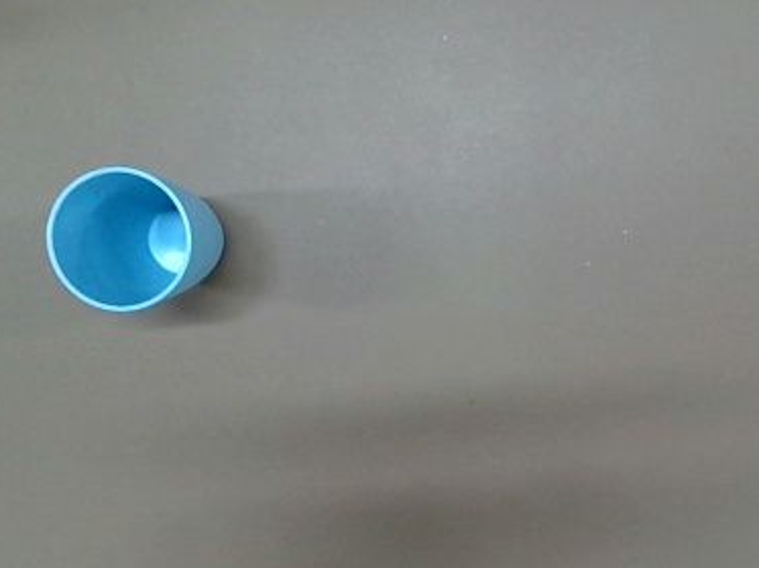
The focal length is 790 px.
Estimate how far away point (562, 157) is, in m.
0.522
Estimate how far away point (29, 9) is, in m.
0.505
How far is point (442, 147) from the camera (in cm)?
52.0
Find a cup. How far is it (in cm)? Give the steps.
Pixel: (137, 239)
Edge pixels: (98, 308), (161, 180)
Apparent size = sqrt((161 - 98)^2 + (308 - 180)^2) = 143 px
Real size: about 8.9 cm
Distance from the camera = focal length * real size / apparent size = 790 * 8.9 / 143 = 49.2 cm
